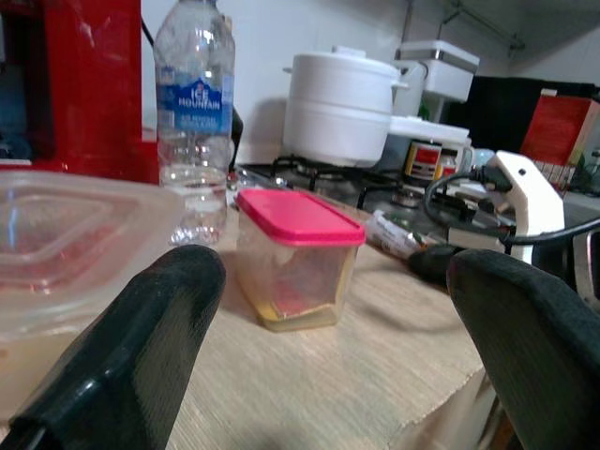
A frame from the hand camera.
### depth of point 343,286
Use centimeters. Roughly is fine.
Roughly 24cm.

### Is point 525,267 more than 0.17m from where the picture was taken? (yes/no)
No.

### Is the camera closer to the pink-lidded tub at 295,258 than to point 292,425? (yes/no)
No.

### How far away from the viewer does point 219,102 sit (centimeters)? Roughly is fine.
Roughly 30cm.

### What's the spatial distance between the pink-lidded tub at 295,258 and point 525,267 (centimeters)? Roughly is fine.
14cm

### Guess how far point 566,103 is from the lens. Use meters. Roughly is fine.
About 0.89m from the camera.

